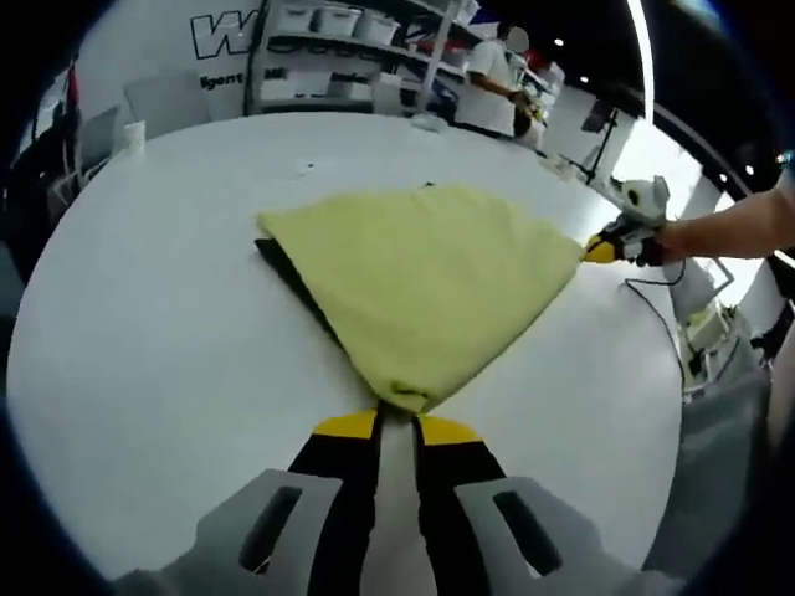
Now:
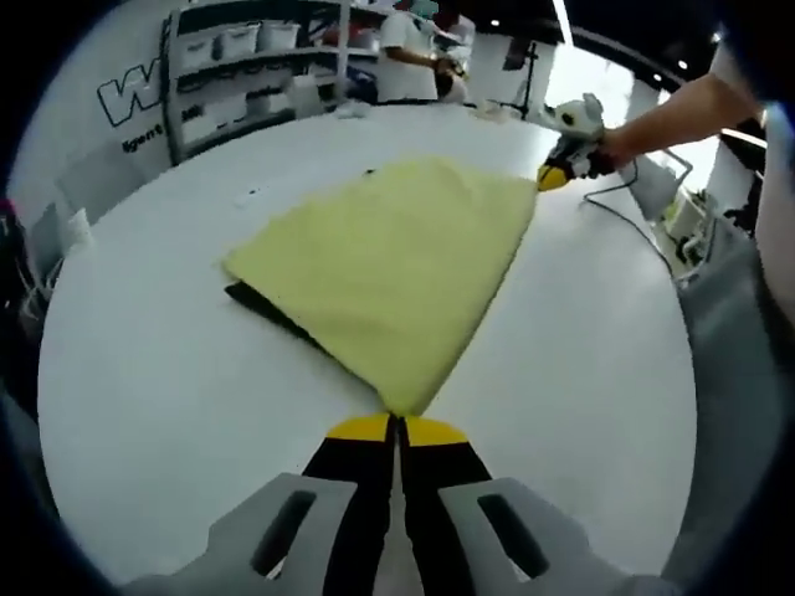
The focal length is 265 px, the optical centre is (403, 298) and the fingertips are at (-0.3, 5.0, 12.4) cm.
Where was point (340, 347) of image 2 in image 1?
[352, 339]
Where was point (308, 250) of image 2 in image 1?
[351, 237]
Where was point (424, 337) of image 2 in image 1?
[435, 357]
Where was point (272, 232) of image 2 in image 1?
[318, 209]
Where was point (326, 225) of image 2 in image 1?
[375, 221]
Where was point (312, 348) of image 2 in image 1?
[323, 329]
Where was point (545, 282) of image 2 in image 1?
[568, 349]
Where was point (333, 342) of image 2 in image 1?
[345, 332]
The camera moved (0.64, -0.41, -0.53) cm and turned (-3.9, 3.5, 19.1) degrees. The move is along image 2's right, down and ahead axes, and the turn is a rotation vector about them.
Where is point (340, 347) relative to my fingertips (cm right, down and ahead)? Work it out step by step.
Same point in image 1: (352, 339)
Lens distortion: small
Corrected for the turn = (352, 339) rotated by (3.9, -3.5, -19.1) degrees = (349, 338)
Disparity in x = 349 - 340 = 9 px, too small to triangulate
Depth by eye ≈ 15.1 cm
Right of the camera ≈ -3.7 cm
Down from the camera ≈ 2.9 cm
From the fingertips = (right, down, depth) - fingertips = (-3.7, 2.9, 15.1) - (-0.3, 5.0, 12.4) = (-3.4, -2.1, 2.7) cm
Between the fingers? no
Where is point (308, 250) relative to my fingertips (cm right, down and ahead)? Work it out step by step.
Same point in image 1: (351, 237)
Lens distortion: small
Corrected for the turn = (351, 237) rotated by (3.9, -3.5, -19.1) degrees = (312, 241)
Disparity in y = 241 - 250 = -9 px, too small to triangulate
Depth by eye ≈ 20.4 cm
Right of the camera ≈ -7.7 cm
Down from the camera ≈ -3.9 cm
From the fingertips = (right, down, depth) - fingertips = (-7.7, -3.9, 20.4) - (-0.3, 5.0, 12.4) = (-7.4, -8.9, 8.0) cm
Between the fingers? no
